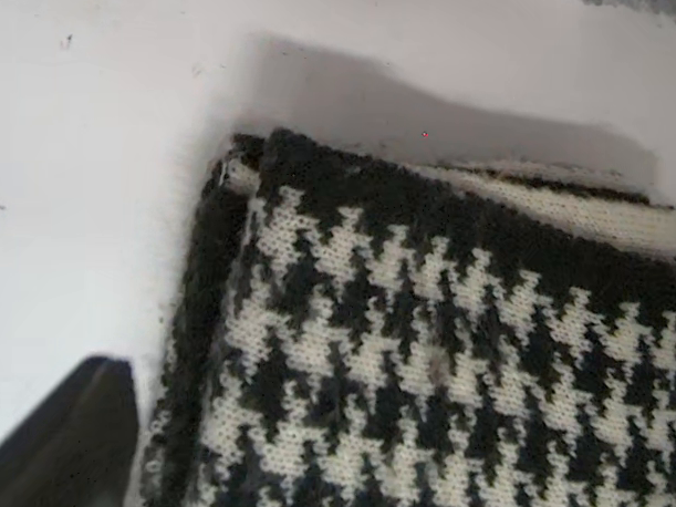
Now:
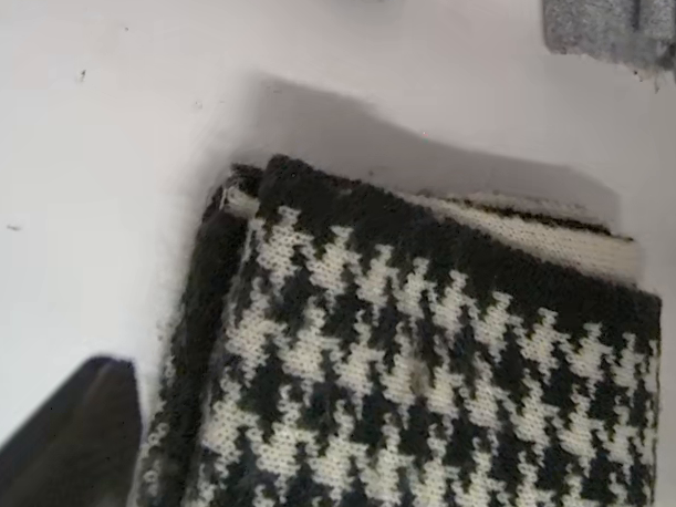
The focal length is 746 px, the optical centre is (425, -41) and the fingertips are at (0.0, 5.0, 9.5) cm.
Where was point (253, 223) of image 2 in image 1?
[254, 204]
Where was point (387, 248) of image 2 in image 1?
[402, 228]
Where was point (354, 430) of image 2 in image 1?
[367, 425]
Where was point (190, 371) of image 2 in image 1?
[191, 359]
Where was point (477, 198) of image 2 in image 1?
[502, 168]
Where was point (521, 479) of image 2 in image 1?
[551, 471]
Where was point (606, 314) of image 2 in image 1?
[645, 292]
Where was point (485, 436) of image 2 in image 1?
[511, 426]
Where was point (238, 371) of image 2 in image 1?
[239, 366]
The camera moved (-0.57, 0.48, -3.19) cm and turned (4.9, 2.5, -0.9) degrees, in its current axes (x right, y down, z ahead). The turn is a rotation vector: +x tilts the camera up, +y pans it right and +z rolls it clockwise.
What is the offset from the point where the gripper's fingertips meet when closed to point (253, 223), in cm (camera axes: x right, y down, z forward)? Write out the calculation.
In image 1: (254, 204)
Lens distortion: small
Corrected for the turn = (254, 204) rotated by (-4.9, -2.5, 0.9) degrees = (209, 277)
Shift in y = 277 − 223 = 54 px
Pixels from centre = 277 − (-41) = 318 px
Depth = (focal length × move down − pixels from centre × move ahead) ÷ shift = (746 × 0.48 − 318 × (-3.19)) ÷ 54 = (358.08 − (-1014.42)) ÷ 54 = 1372.5 ÷ 54 = 25.4 cm
Right of the camera ≈ -5.9 cm
Down from the camera ≈ 8.4 cm
From the fingertips = (right, down, depth) − fingertips = (-5.9, 8.4, 25.4) − (0.0, 5.0, 9.5) = (-5.9, 3.4, 15.9) cm
Would the fingertips close on that exact spot? no
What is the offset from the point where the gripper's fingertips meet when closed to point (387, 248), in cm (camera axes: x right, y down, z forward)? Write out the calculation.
In image 1: (402, 228)
Lens distortion: small
Corrected for the turn = (402, 228) rotated by (-4.9, -2.5, 0.9) degrees = (363, 303)
Shift in y = 303 − 248 = 55 px
Pixels from centre = 303 − (-41) = 344 px
Depth = (focal length × move down − pixels from centre × move ahead) ÷ shift = (746 × 0.48 − 344 × (-3.19)) ÷ 55 = (358.08 − (-1097.36)) ÷ 55 = 1455.44 ÷ 55 = 26.5 cm
Right of the camera ≈ -1.3 cm
Down from the camera ≈ 9.6 cm
From the fingertips = (right, down, depth) − fingertips = (-1.3, 9.6, 26.5) − (0.0, 5.0, 9.5) = (-1.3, 4.6, 17.0) cm
Would the fingertips close on that exact spot? no
